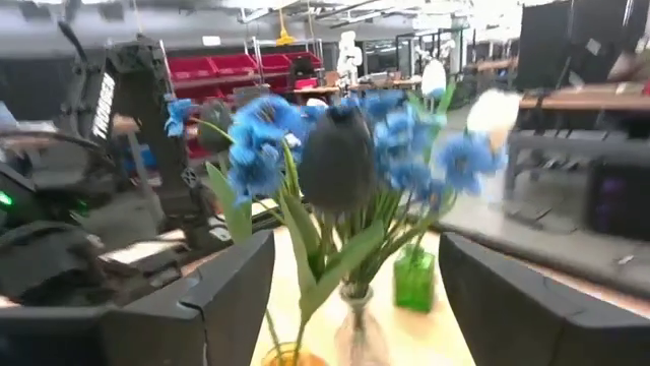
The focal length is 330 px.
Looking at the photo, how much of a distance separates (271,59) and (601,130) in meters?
3.932

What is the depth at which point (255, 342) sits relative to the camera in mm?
86

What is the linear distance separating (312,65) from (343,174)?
17.141 ft

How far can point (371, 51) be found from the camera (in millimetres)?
5016

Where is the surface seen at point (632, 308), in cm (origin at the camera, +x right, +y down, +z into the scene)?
(39.3, 16.0, 41.8)

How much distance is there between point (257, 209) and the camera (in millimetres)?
859

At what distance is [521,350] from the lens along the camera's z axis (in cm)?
6.7

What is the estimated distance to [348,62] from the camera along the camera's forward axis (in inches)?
151.22

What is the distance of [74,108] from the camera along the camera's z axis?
0.416m

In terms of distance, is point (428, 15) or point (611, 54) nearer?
point (611, 54)

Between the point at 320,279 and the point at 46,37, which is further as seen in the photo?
the point at 46,37

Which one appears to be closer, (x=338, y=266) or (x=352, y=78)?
(x=338, y=266)

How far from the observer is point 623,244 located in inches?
82.61

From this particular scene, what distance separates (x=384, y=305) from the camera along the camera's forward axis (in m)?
0.483

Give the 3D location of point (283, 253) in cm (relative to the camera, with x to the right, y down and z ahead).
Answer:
(-8.6, 13.9, 65.9)

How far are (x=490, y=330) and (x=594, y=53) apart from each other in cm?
370.3

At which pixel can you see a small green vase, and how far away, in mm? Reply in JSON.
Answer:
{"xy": [415, 280], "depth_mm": 449}

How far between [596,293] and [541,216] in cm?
244.4
